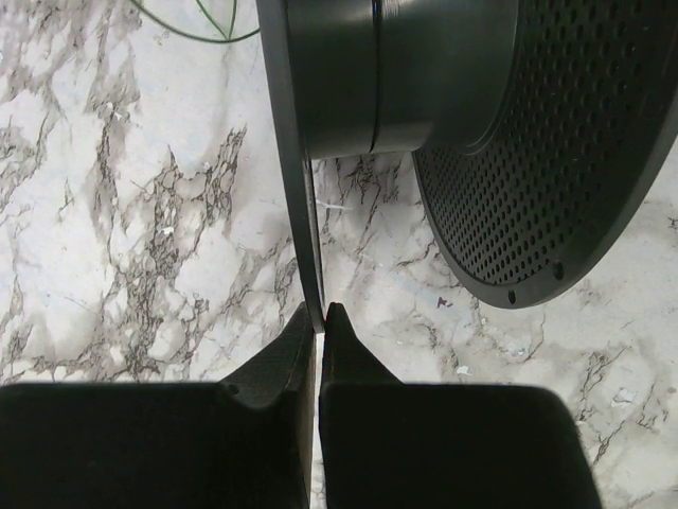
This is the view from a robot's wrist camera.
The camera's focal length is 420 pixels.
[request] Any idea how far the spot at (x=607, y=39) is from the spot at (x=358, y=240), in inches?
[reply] It's about 7.3 inches.
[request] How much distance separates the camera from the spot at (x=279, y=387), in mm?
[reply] 75 millimeters from the camera.
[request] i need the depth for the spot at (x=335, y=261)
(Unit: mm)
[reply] Around 273 millimeters.
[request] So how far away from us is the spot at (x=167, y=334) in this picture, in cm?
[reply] The spot at (x=167, y=334) sits about 31.1 centimeters away.
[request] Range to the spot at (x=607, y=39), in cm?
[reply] About 9.5 centimeters from the camera.
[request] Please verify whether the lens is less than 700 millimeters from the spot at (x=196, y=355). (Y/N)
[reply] Y
